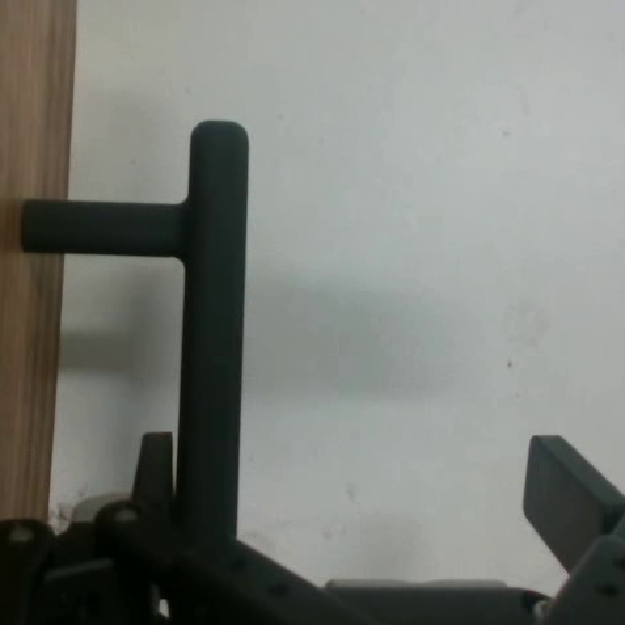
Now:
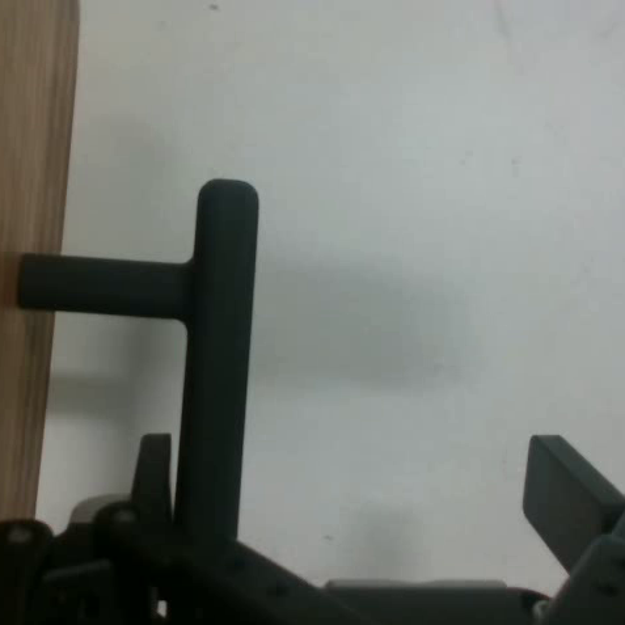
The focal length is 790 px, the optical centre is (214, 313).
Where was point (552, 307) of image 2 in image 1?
out of view
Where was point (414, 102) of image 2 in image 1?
out of view
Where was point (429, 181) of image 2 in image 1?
out of view
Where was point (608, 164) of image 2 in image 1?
out of view
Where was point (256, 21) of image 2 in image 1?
out of view
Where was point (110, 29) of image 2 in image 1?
out of view
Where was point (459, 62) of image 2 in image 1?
out of view
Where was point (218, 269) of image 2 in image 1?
moved
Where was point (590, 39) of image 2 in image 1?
out of view
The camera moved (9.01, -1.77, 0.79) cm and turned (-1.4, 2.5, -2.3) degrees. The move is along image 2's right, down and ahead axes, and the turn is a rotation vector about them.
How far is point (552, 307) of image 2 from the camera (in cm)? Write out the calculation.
In image 1: out of view, so can't triangulate
Depth by eye ~ 26.4 cm
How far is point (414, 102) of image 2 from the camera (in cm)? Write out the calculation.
In image 1: out of view, so can't triangulate
Depth by eye ~ 26.9 cm
